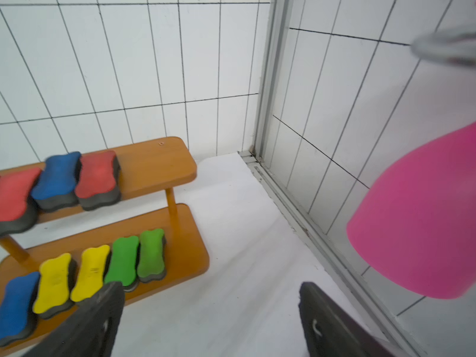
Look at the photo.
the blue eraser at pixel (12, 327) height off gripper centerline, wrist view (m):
0.149 down
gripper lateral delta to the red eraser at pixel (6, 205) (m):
0.180 to the left
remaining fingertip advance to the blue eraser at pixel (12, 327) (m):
0.064
